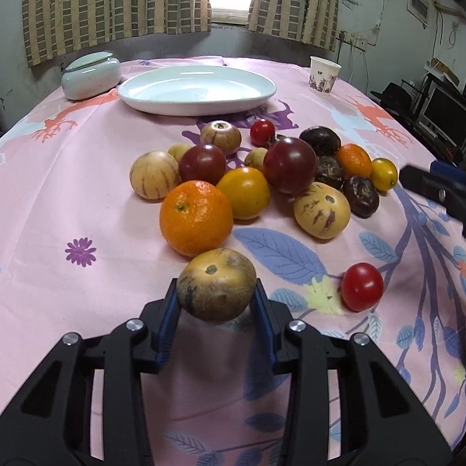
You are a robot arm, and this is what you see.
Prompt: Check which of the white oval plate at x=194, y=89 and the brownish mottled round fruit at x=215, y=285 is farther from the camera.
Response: My answer is the white oval plate.

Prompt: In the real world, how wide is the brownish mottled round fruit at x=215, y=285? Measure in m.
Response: Around 0.036 metres across.

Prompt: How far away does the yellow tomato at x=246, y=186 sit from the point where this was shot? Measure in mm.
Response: That's 148 millimetres.

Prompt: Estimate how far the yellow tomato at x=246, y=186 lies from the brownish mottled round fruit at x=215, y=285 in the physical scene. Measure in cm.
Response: I'd say 7.8 centimetres.

